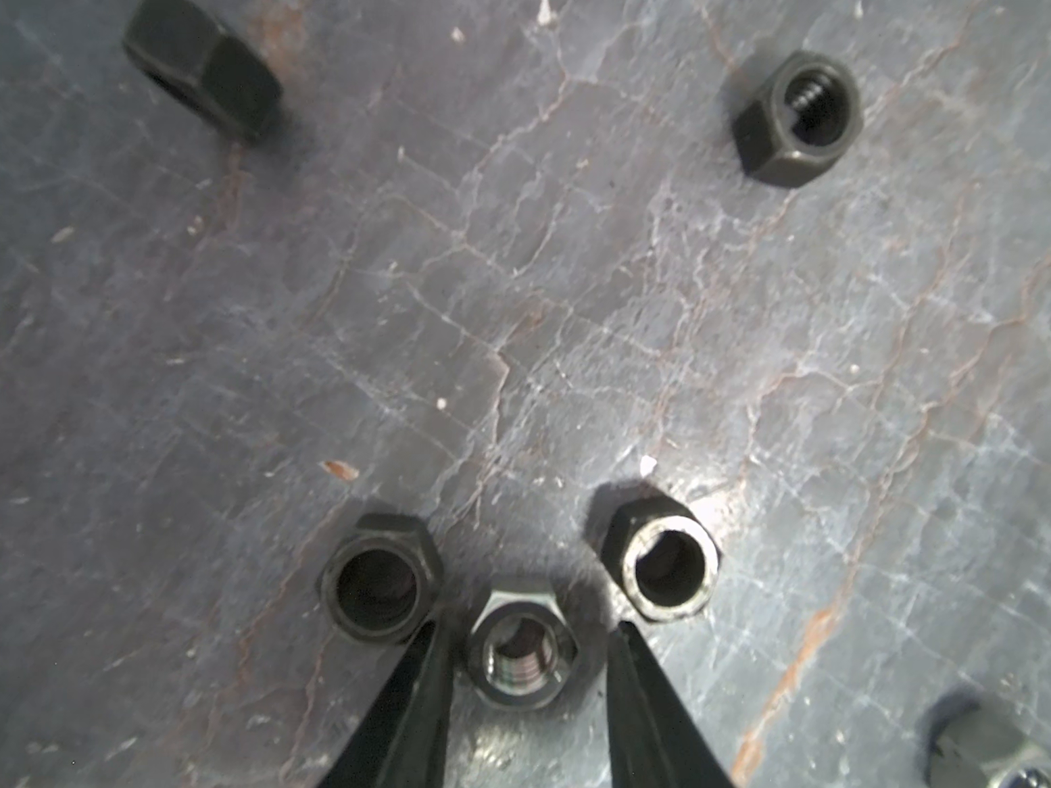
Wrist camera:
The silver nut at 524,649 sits 0.10 meters from the camera.
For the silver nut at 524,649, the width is 0.02 meters.
